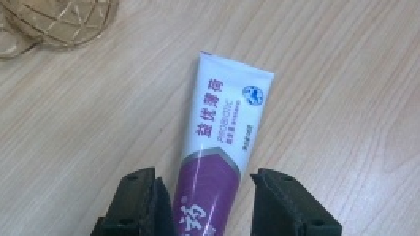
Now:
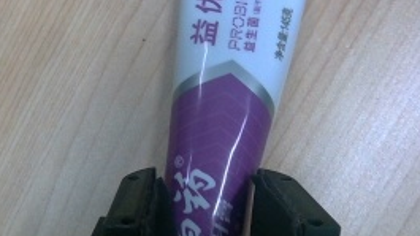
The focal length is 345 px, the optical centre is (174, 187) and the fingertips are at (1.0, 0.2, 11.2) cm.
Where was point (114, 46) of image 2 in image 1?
[141, 131]
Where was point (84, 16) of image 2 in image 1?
[124, 110]
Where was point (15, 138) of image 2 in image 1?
[59, 180]
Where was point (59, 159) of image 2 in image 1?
[90, 198]
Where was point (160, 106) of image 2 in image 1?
[169, 171]
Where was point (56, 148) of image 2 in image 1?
[89, 190]
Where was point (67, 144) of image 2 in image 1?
[97, 189]
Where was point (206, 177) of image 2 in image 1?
[201, 210]
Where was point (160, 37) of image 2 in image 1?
[172, 130]
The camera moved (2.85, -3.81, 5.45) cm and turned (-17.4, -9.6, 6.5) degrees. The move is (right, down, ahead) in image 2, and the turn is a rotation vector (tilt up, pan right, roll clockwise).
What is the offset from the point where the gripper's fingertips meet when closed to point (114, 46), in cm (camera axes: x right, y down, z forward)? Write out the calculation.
Match in image 1: (141, 131)
Lens distortion: small
Corrected for the turn = (141, 131) rotated by (17.4, 9.6, -6.5) degrees = (186, 16)
Shift in x = 186 - 114 = 72 px
Pixels from centre = 186 - 174 = 12 px
Depth = (focal length * move right - pixels from centre * move ahead) / shift = (345 * 2.85 - 12 * 5.45) / 72 = (983.25 - 65.4) / 72 = 917.85 / 72 = 12.7 cm
Right of the camera = (x - centre x) * depth / focal length = (114 - 174) * 12.7 / 345 = -2.2 cm
Down from the camera = (y - centre y) * depth / focal length = (46 - 187) * 12.7 / 345 = -5.2 cm
Offset = (right, down, depth) - fingertips = (-2.2, -5.2, 12.7) - (1.0, 0.2, 11.2) = (-3.2, -5.4, 1.5) cm
Between the fingers? no
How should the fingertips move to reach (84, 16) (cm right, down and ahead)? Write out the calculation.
Match in image 1: (124, 110)
Lens distortion: small
Corrected for the turn = (124, 110) rotated by (17.4, 9.6, -6.5) degrees = (164, -6)
Shift in x = 164 - 84 = 80 px
Pixels from centre = 164 - 174 = -10 px
Depth = (focal length * move right - pixels from centre * move ahead) / shift = (345 * 2.85 - (-10) * 5.45) / 80 = (983.25 - (-54.5)) / 80 = 1037.75 / 80 = 13.0 cm
Right of the camera = (x - centre x) * depth / focal length = (84 - 174) * 13.0 / 345 = -3.4 cm
Down from the camera = (y - centre y) * depth / focal length = (16 - 187) * 13.0 / 345 = -6.4 cm
Offset = (right, down, depth) - fingertips = (-3.4, -6.4, 13.0) - (1.0, 0.2, 11.2) = (-4.4, -6.6, 1.8) cm
Between the fingers? no
